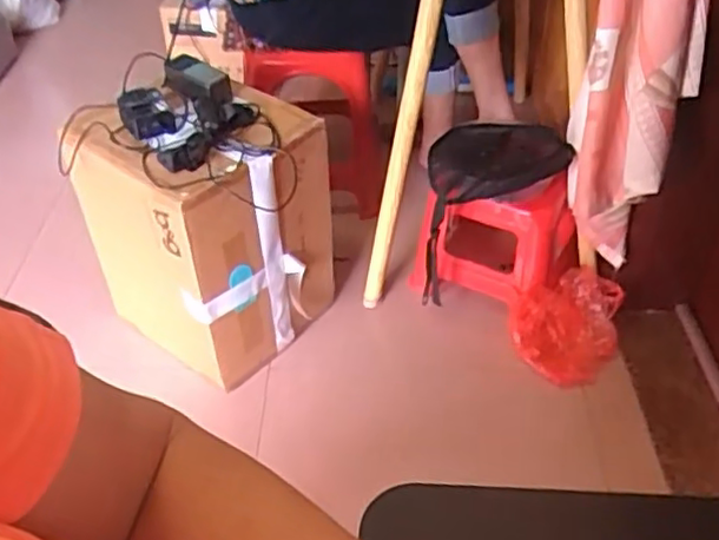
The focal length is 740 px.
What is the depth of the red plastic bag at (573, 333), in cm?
142.6
